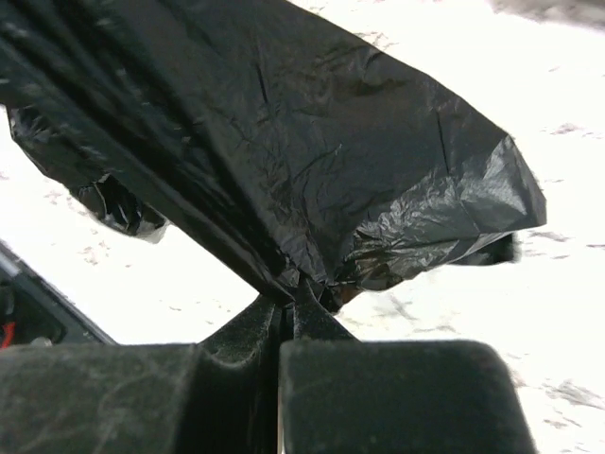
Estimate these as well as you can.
**Question:** At what distance from the camera does the surface at <553, 148> appear?
**Answer:** Approx. 32.0 centimeters

**Question:** Report the depth value at the surface at <408, 58>.
**Answer:** Approx. 36.7 centimeters

**Question:** What's the camera's distance to the surface at <138, 273>?
**Answer:** Approx. 41.0 centimeters

**Question:** Please tell me whether the surface at <470, 329> or the surface at <193, 246> is farther from the camera.
**Answer:** The surface at <193, 246>

**Question:** nearer the camera? the surface at <4, 235> or the surface at <376, 305>
**Answer:** The surface at <376, 305>

